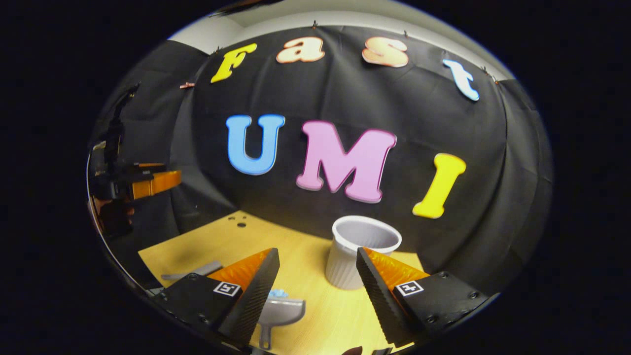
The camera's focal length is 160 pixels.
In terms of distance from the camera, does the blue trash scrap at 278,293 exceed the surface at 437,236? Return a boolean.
False
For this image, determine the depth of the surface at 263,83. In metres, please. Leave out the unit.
0.568
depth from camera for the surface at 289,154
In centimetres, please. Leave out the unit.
68.1
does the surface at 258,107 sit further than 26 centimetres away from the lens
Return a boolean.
True
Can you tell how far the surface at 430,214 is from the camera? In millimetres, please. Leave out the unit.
606
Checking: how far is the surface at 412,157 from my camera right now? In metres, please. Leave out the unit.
0.555
